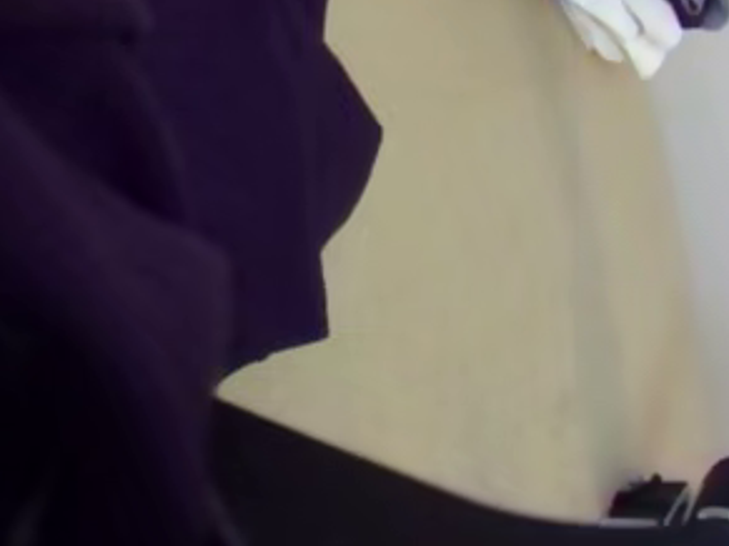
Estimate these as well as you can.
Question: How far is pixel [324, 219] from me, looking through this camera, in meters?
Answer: Approximately 0.399 meters.

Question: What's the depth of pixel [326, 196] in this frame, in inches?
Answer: Approximately 15.8 inches.

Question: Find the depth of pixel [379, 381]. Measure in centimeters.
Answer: Approximately 44.1 centimeters.

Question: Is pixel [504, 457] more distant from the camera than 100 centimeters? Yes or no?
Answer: No.

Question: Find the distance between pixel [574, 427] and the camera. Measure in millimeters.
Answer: Approximately 618 millimeters.

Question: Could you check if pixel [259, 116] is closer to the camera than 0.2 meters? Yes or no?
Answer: No.

